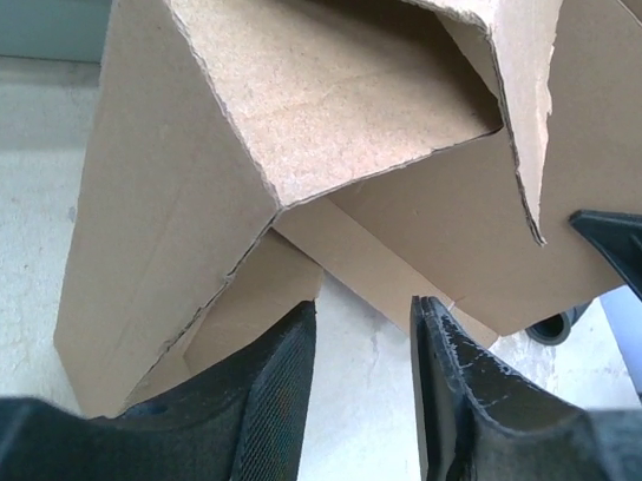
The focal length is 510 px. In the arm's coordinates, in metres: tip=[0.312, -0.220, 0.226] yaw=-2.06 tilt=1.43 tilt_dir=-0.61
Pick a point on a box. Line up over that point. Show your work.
Box: at (339, 68)
Going straight down, the gripper lands at: (134, 410)
Gap right in the image ≈ -0.049 m (as if seen from straight overhead; perspective puts the point's pixel right of the landing spot)
Gap up in the image ≈ 0.018 m
Image right, in the arm's axes = (cos(yaw), sin(yaw)) = (cos(-2.06), sin(-2.06)) = (-0.470, -0.883)
Image up, in the arm's axes = (-sin(yaw), cos(yaw)) = (0.883, -0.470)
Move = gap right × image right + gap up × image up = -0.049 × (-0.470, -0.883) + 0.018 × (0.883, -0.470) = (0.039, 0.035) m
Target = tip + move = (0.312, -0.220) + (0.039, 0.035) = (0.351, -0.185) m
Length of the move = √(0.039² + 0.035²) = 0.052 m
Lined up already (within 0.02 m)? 0.052 ≥ 0.02, so no
